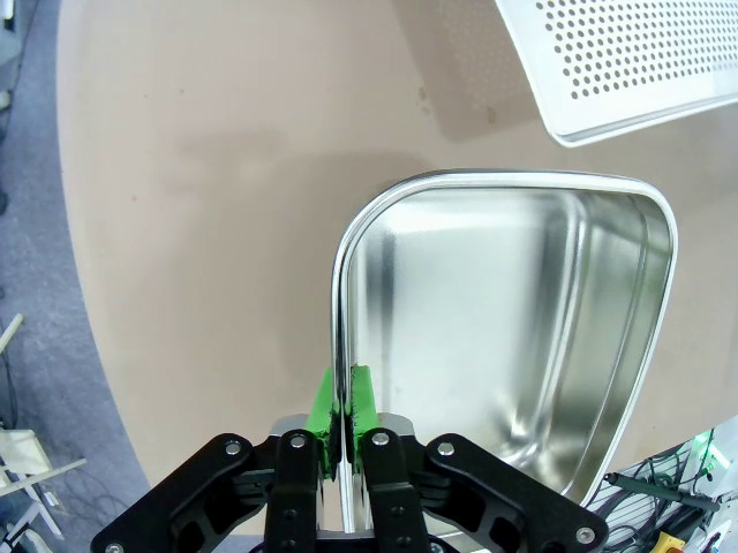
Pick the farther one: the spot at <264, 425> or the spot at <110, 493>.
Answer:
the spot at <110, 493>
Pick the farther one: the spot at <294, 97> or the spot at <254, 371>.
Answer:
the spot at <254, 371>
Pick the farther one: the spot at <13, 288> or the spot at <710, 368>.
Answer:
the spot at <13, 288>
From the camera, how far is the spot at <687, 429>?
Answer:
~41.1cm
In the actual world, the spot at <110, 493> is how far from the spot at <264, 425>?
Answer:
~173.4cm
